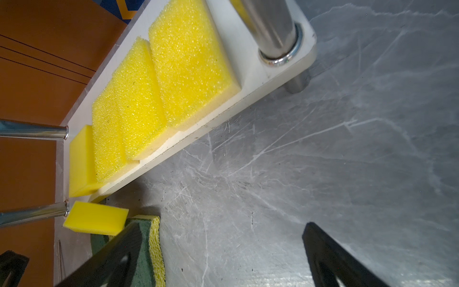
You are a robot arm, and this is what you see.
**Question:** Which vertical line of a 3x3 composition grid lies farther from the wavy sponge at [145, 130]: right or left?
**Answer:** Right.

**Question:** If the robot must leave behind whichever item appears nearer the bottom of the photo, which of the coarse yellow sponge at [196, 80] or the wavy sponge at [145, 130] does it take?
**Answer:** The coarse yellow sponge.

**Question:** To move the wavy sponge at [145, 130] to the centre of the picture, should it be slid left or right?
**Answer:** Right.

**Question:** Using top-left origin pixel coordinates, which of the wavy sponge at [145, 130] or the coarse yellow sponge at [196, 80] has the maximum vertical coordinate?
**Answer:** The wavy sponge.

